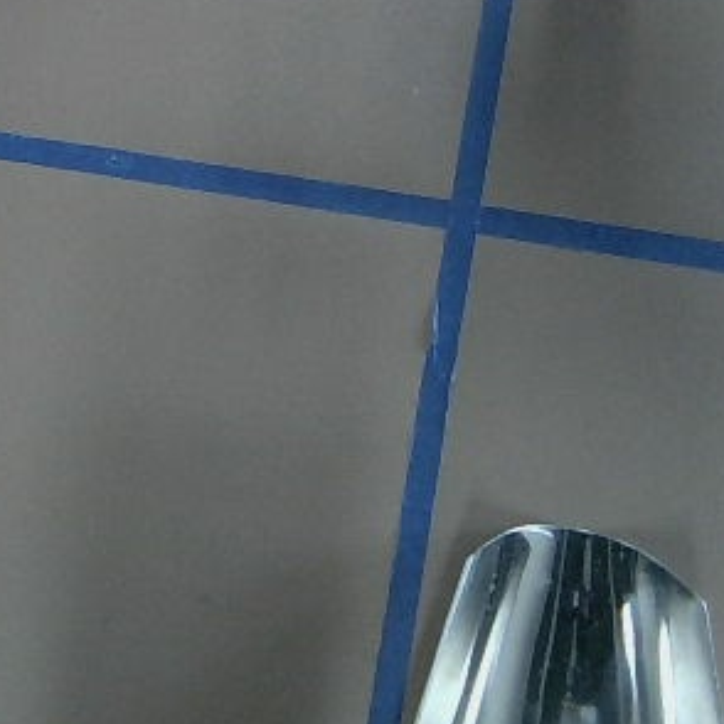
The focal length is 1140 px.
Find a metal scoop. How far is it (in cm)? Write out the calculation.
Position in the image: (570, 693)
Opposite edges: (432, 668), (712, 668)
Span in pixels = 712 - 432 = 280 px
Actual span ≈ 8.3 cm
Depth = focal length * actual span / span in pixels = 1140 * 8.3 / 280 = 33.8 cm
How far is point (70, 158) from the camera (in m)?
0.41
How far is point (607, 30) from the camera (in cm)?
39.2
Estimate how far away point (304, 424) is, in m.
0.38
